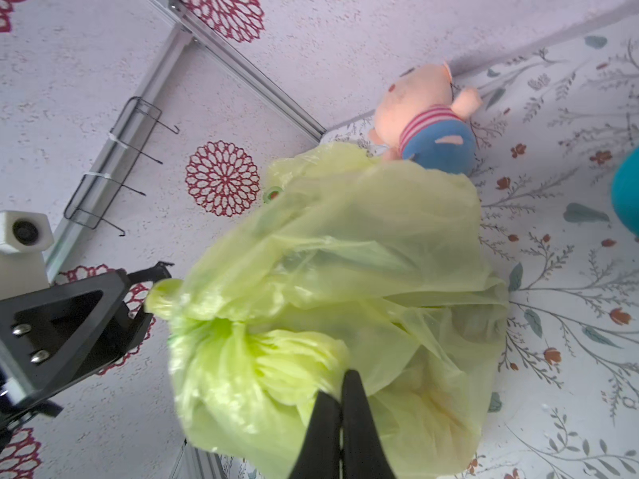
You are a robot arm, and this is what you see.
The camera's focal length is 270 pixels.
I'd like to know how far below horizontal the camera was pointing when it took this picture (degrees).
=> Roughly 32°.
